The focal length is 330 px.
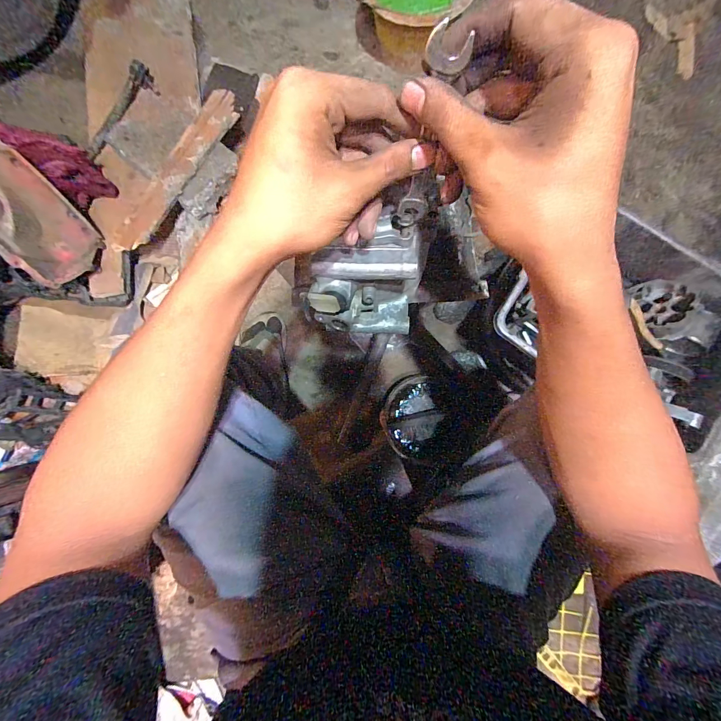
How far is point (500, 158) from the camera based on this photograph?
0.16 m

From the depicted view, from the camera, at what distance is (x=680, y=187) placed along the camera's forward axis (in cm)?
86.7

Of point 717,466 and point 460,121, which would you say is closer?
point 460,121

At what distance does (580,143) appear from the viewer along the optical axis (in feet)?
0.47

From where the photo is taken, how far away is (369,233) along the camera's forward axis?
226mm

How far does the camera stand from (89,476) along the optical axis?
0.705 ft

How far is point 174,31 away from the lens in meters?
0.85

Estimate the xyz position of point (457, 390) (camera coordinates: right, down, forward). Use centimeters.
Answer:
(22.4, 6.9, 76.9)

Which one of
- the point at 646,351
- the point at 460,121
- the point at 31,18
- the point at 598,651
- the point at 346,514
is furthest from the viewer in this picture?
the point at 31,18

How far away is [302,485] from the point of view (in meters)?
0.58

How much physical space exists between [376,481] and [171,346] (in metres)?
0.48

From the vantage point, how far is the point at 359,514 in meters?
0.55

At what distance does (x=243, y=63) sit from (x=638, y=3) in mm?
1019

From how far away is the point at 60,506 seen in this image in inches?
8.40

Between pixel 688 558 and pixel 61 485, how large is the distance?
442mm

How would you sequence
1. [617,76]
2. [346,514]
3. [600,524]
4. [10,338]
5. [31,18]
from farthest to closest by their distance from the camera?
[31,18] → [10,338] → [346,514] → [600,524] → [617,76]

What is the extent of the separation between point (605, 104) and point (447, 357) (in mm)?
654

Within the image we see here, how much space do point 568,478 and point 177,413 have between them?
11.90 inches

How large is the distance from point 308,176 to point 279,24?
107.6 centimetres

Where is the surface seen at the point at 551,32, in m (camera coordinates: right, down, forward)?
(0.079, -0.135, 0.137)

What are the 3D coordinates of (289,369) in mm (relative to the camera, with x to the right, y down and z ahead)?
(-171, 22, 797)

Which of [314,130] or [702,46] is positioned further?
[702,46]

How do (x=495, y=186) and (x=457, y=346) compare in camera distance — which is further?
(x=457, y=346)
